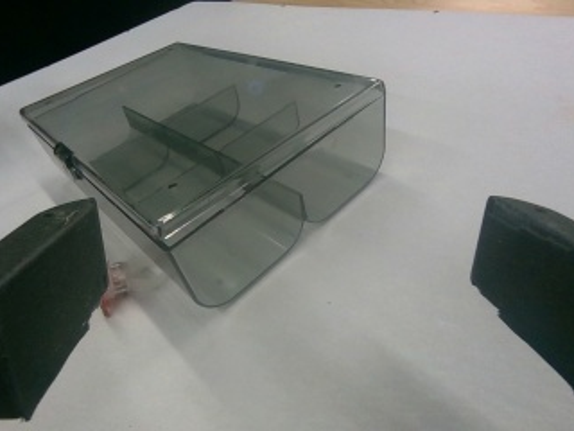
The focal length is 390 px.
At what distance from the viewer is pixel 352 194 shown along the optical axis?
0.655ft

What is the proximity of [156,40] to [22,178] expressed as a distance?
29.0 cm

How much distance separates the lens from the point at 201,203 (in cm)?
13.7

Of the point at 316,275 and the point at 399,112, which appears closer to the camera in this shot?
the point at 316,275

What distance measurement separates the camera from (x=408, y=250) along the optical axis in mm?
170

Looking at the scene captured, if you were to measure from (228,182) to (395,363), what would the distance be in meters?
0.085

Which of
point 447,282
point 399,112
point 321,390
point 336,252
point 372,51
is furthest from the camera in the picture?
point 372,51

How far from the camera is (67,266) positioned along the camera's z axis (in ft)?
0.235

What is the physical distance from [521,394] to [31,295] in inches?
5.22

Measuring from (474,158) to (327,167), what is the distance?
86 mm

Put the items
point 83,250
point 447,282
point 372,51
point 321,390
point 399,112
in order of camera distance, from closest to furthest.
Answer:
point 83,250 < point 321,390 < point 447,282 < point 399,112 < point 372,51

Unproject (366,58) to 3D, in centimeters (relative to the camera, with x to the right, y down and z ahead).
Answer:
(6.5, -12.9, 32.5)

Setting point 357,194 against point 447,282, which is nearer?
point 447,282

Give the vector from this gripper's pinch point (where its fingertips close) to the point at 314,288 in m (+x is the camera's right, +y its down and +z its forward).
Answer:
(0.010, 0.023, 0.049)

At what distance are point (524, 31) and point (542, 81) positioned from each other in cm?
8.2

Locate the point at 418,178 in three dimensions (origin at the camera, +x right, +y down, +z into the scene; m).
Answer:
(0.067, -0.019, 0.203)

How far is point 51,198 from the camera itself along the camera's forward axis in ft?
0.816

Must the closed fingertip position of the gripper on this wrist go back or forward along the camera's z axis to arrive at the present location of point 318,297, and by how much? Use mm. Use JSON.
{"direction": "forward", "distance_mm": 46}

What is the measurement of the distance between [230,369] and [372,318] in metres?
0.055

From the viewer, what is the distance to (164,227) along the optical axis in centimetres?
13.0

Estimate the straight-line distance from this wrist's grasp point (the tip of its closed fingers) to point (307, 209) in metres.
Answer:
0.067

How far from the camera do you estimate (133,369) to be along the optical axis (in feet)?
0.477

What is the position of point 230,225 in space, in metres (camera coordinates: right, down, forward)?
(-0.022, 0.004, 0.148)

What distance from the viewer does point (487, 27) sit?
32.3cm

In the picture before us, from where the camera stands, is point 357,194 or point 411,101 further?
point 411,101

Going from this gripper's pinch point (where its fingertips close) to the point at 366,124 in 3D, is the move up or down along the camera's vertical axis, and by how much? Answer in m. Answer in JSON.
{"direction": "up", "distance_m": 0.048}

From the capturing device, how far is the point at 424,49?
0.316 m
